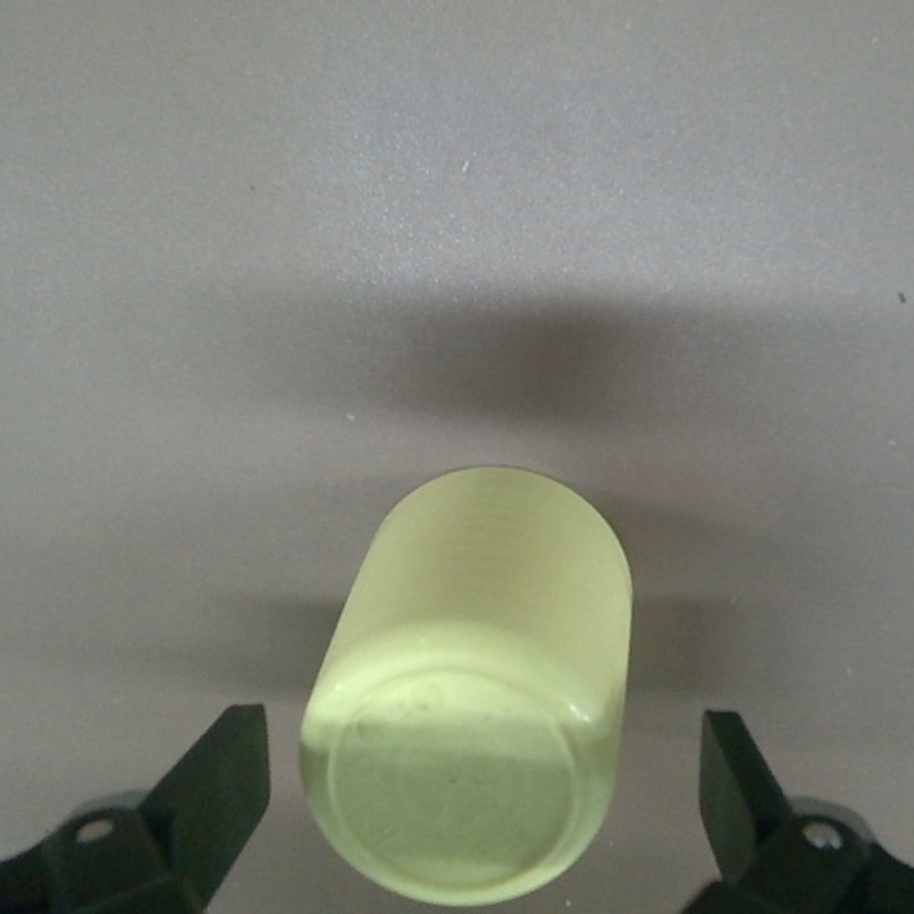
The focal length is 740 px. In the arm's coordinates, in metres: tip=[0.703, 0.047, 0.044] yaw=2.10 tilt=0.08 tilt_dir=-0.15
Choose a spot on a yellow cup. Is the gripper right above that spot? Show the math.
Yellow cup: pixel (461, 722)
Spot straight below the gripper: (491, 728)
Error right in the image ≈ 0.000 m
Error up in the image ≈ 0.023 m
Image right, in the arm's axes = (cos(yaw), sin(yaw)) = (cos(2.10), sin(2.10)) = (-0.505, 0.863)
Image up, in the arm's axes = (-sin(yaw), cos(yaw)) = (-0.863, -0.505)
Move = error right * image right + error up * image up = 0.000 * (-0.505, 0.863) + 0.023 * (-0.863, -0.505) = (-0.020, -0.012) m
Target = tip + move = (0.703, 0.047) + (-0.020, -0.012) = (0.683, 0.035) m
Distance to move = sqrt((-0.020)^2 + (-0.012)^2) = 0.023 m
Lined up (within 0.02 m)? 0.023 >= 0.02, so no
